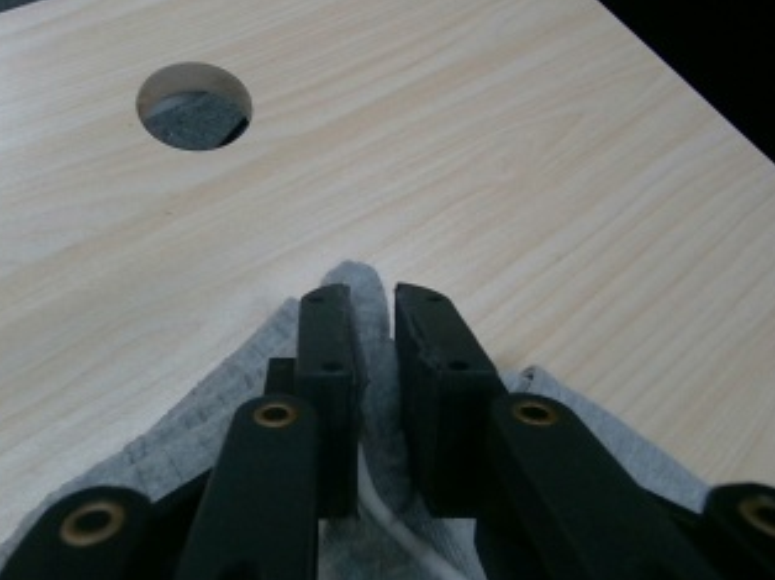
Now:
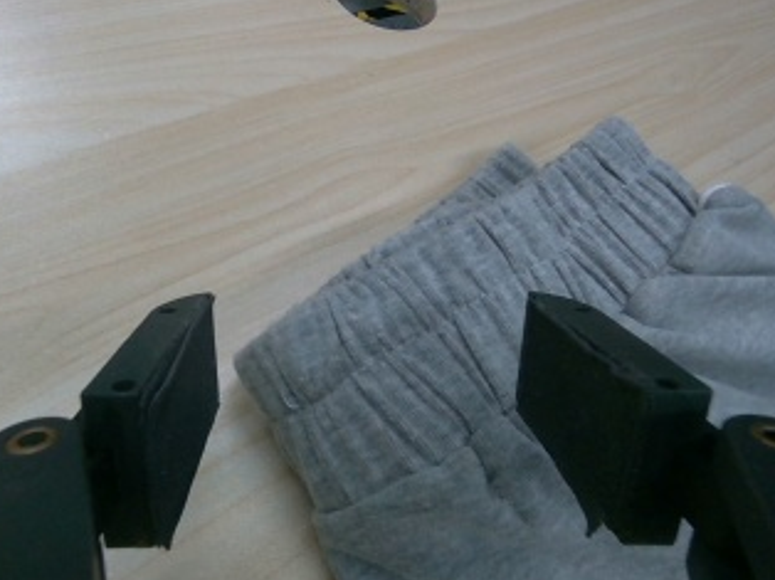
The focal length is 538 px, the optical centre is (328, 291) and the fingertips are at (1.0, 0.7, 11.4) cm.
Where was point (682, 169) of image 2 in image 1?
[497, 275]
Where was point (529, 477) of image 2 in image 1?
out of view
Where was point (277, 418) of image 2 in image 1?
out of view
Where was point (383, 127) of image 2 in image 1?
[175, 275]
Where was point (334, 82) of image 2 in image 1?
[127, 228]
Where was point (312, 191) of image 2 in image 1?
[90, 365]
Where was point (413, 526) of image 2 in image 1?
out of view
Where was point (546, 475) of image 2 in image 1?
out of view
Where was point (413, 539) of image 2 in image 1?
out of view
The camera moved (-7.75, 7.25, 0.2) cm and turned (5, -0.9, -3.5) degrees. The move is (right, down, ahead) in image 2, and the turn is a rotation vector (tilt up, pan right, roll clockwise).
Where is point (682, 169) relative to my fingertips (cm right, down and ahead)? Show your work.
Match in image 1: (497, 275)
Lens distortion: small
Without the rotation = (497, 275) rotated by (-5, 0.9, 3.5) degrees = (506, 333)
Disparity in x = 506 - 682 = -176 px
Pixels from centre = 506 - 328 = 178 px
Depth = (focal length * move right - pixels from centre * move ahead) / disparity = (538 * (-7.75) - 178 * 0.2) / (-176) = (-4169.5 - 35.6) / (-176) = -4205.1 / (-176) = 23.9 cm
Right of the camera ≈ 15.9 cm
Down from the camera ≈ -5.5 cm
Offset = (right, down, depth) - fingertips = (15.9, -5.5, 23.9) - (1.0, 0.7, 11.4) = (14.9, -6.2, 12.5) cm
Would the fingertips close on that exact spot? no
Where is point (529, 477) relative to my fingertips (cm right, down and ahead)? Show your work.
Match in image 1: out of view, so can't triangulate
Depth by eye ≈ 12.8 cm
Right of the camera = (x - centre x) * depth / focal length = (529 - 328) * 12.8 / 538 = 4.8 cm
Down from the camera = (y - centre y) * depth / focal length = (477 - 291) * 12.8 / 538 = 4.4 cm
Offset = (right, down, depth) - fingertips = (4.8, 4.4, 12.8) - (1.0, 0.7, 11.4) = (3.8, 3.7, 1.4) cm
Would the fingertips close on that exact spot? no
